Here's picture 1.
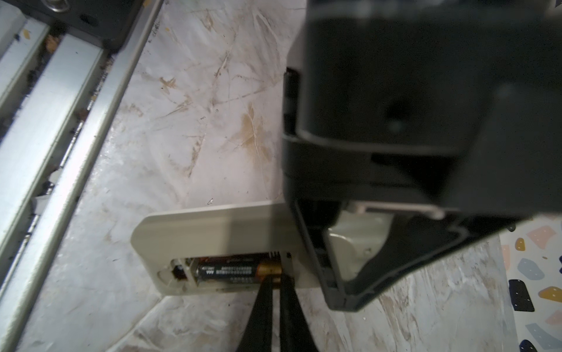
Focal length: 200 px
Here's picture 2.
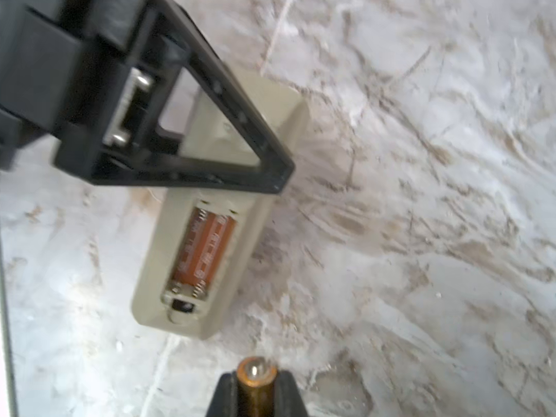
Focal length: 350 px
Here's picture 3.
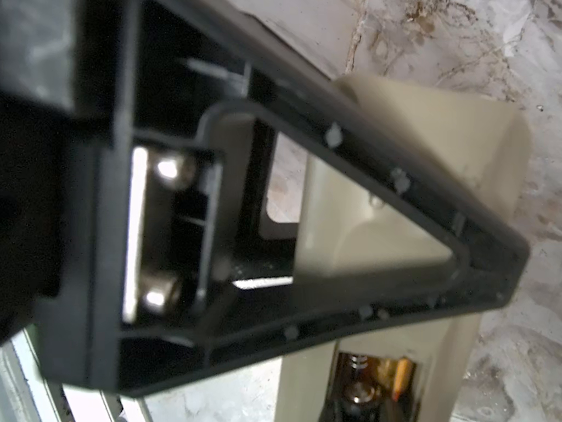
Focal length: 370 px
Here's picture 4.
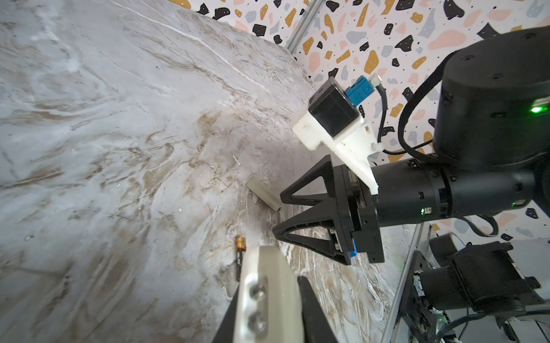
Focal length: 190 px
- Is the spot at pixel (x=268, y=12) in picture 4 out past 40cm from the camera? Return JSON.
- {"result": true}
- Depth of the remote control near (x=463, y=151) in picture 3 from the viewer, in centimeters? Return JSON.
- {"result_cm": 6.9}
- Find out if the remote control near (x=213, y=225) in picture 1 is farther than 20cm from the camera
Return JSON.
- {"result": false}
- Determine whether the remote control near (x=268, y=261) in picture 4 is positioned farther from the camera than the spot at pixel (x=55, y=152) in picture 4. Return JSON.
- {"result": false}
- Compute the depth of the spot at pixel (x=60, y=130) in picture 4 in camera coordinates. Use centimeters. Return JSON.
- {"result_cm": 18.4}
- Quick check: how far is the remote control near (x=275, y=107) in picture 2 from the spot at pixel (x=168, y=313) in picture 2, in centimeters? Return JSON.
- {"result_cm": 10.9}
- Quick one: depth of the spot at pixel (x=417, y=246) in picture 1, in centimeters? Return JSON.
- {"result_cm": 6.9}
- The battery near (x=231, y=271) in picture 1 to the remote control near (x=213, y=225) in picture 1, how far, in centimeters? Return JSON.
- {"result_cm": 2.6}
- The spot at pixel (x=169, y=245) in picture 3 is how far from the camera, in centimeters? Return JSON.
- {"result_cm": 7.0}
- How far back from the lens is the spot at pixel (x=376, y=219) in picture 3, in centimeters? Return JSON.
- {"result_cm": 7.4}
